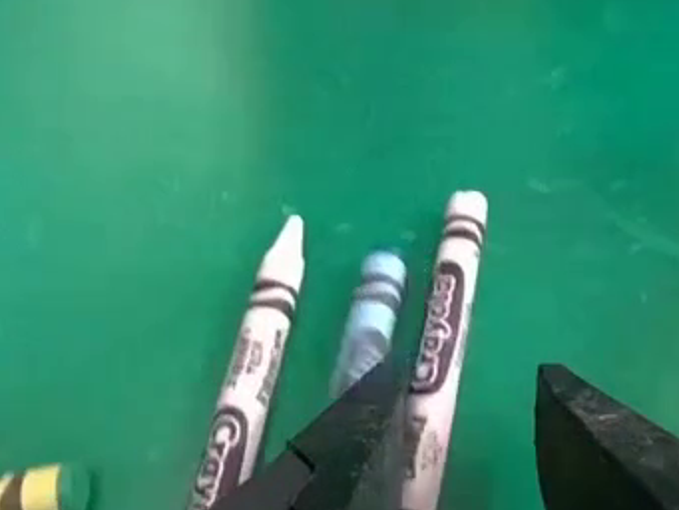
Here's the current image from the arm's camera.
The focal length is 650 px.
Query: Am I right that the spot at pixel (x=297, y=138) is closer to the camera than the spot at pixel (x=307, y=509), or not? (Y/N)
Result: N
Query: Estimate the camera's range to the spot at pixel (x=464, y=250).
Result: about 12.7 cm
Query: Of the spot at pixel (x=56, y=367) and the spot at pixel (x=178, y=170), which sits deeper in the scene?
Result: the spot at pixel (x=178, y=170)
Query: Checking: how far is the spot at pixel (x=464, y=250) from the spot at pixel (x=443, y=443)?
Result: about 4.0 cm
